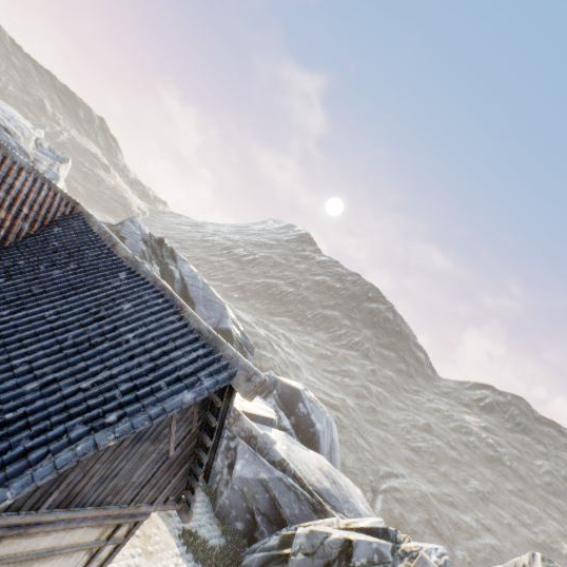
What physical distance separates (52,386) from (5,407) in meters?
0.51

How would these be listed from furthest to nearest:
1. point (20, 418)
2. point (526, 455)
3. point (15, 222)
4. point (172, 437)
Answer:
point (526, 455) → point (15, 222) → point (172, 437) → point (20, 418)

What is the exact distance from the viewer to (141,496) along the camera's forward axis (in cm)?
556

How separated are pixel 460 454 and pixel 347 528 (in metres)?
63.4

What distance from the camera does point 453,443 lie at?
66520 millimetres

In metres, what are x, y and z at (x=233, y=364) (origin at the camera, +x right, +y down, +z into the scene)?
(-0.75, 1.20, 5.00)

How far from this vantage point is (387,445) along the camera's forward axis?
170 ft

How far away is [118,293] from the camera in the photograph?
19.9 feet

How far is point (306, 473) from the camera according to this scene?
19.1 metres

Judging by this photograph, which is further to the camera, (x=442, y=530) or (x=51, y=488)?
(x=442, y=530)

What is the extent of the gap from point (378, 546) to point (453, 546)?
36956 mm

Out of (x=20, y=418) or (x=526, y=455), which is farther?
(x=526, y=455)

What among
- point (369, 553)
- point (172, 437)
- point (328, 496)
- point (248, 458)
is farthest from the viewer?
point (328, 496)

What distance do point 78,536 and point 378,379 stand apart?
78.9 meters

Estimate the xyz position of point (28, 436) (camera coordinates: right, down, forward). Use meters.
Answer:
(-2.87, 1.73, 3.68)

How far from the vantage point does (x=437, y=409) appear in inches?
3127

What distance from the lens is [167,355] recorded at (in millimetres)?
5031

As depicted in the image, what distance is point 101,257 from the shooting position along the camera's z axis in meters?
7.07

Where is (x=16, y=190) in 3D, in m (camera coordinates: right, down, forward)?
(-6.27, -2.18, 7.50)

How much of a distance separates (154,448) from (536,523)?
7476 centimetres

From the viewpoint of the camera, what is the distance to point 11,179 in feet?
24.4

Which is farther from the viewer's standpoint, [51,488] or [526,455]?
[526,455]

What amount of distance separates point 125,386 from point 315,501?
528 inches
